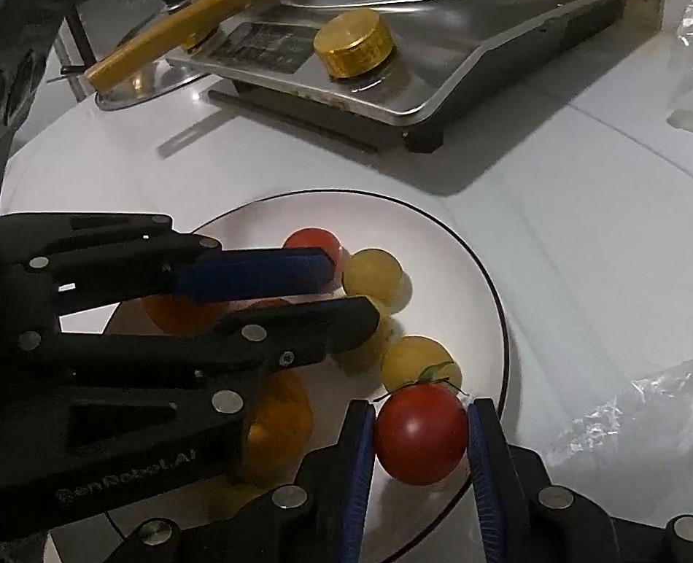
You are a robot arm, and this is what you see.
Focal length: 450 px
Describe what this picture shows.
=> Black robotic grippers reach over a white plate of red, yellow and orange fruits, with one holding a red tomato, while a metallic appliance with a gold knob sits behind on a white table.
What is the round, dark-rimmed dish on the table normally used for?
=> Holding or serving food
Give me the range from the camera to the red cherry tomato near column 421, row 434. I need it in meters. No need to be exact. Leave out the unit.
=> 0.11
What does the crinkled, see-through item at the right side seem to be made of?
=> Clear plastic
